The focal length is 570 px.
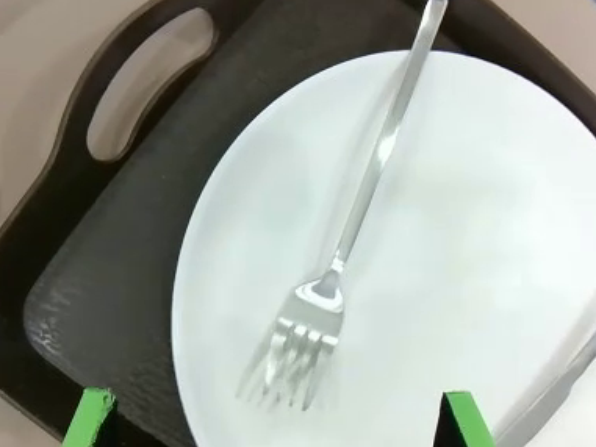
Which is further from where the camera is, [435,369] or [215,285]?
[435,369]

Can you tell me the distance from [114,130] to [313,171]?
3.73 inches

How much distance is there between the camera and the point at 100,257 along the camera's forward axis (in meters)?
0.24

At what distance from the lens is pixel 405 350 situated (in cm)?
26.2

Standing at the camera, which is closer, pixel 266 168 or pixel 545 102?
pixel 266 168

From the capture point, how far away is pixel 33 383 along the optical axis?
0.23m

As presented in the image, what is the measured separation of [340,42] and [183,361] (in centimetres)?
17.5

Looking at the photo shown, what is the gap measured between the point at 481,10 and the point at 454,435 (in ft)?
0.80

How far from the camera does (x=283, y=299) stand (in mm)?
252

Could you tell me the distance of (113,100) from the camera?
255 mm

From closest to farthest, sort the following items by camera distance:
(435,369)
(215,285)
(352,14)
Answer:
(215,285) < (435,369) < (352,14)

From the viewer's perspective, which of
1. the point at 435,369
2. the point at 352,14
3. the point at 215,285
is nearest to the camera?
the point at 215,285

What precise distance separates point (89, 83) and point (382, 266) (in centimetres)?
16.2

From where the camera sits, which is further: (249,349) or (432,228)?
(432,228)

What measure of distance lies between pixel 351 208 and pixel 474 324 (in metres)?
0.09

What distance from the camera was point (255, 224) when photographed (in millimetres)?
247

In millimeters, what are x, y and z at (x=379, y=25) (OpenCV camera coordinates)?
(44, -106, 290)

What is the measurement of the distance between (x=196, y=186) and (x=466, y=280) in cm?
13.9

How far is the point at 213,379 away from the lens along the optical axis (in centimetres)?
23.7

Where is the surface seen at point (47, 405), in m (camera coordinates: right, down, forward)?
(-0.112, 0.080, 0.226)

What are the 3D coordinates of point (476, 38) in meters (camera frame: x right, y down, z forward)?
(0.099, -0.104, 0.295)

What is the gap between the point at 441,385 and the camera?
263 millimetres

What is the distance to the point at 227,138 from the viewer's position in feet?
0.87
